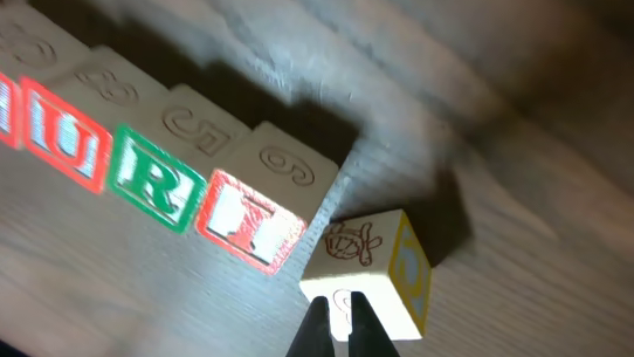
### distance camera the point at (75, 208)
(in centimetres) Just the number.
19.3

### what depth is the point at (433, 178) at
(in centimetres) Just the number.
11.6

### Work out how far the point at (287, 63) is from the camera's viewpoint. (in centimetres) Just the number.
11.2

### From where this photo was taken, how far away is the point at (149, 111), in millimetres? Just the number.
116

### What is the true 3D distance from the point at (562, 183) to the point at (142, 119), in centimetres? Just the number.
12.2

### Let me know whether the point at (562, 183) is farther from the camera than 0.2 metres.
no

